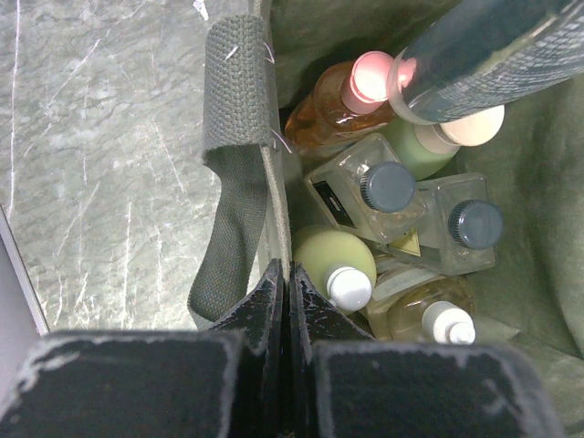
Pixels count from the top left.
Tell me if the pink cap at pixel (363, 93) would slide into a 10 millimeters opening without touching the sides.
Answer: no
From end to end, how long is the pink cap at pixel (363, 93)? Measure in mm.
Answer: 38 millimeters
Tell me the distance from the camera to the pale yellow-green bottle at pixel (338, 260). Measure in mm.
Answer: 290 millimeters
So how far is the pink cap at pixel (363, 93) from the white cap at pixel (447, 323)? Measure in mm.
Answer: 162 millimeters
